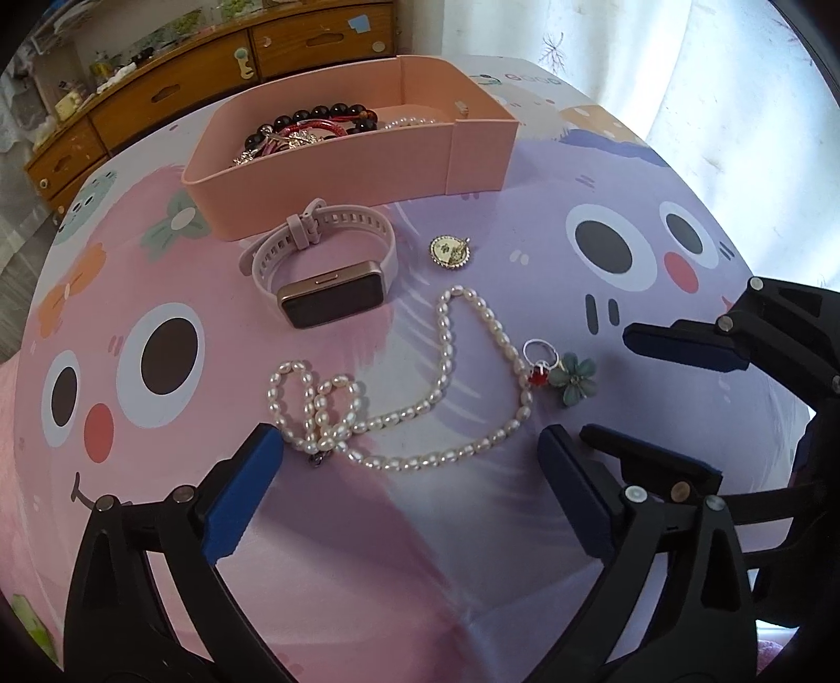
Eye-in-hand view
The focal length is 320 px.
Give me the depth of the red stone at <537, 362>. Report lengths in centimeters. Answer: Approximately 13.1 cm
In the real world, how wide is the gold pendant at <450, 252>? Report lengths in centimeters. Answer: Approximately 1.9 cm
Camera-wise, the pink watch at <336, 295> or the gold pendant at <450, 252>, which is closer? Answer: The pink watch
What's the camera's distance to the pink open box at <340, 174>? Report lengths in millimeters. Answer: Approximately 145 mm
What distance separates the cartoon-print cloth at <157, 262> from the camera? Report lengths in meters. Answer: Approximately 0.157 m
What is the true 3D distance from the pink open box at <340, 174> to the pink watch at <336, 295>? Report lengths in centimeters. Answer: Approximately 6.7 cm
